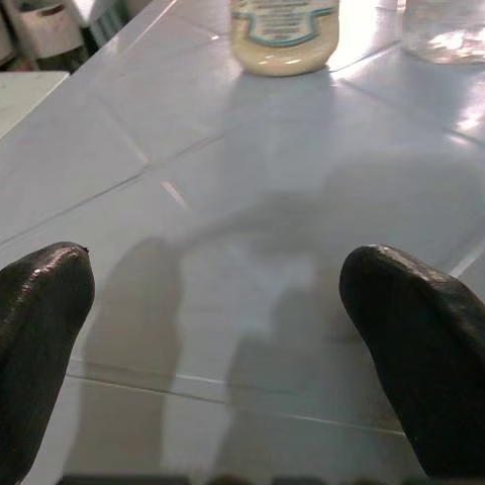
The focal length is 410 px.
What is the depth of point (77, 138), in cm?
21.1
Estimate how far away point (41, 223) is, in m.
0.162
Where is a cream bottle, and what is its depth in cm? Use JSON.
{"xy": [285, 39], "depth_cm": 21.3}
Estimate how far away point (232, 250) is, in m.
0.137
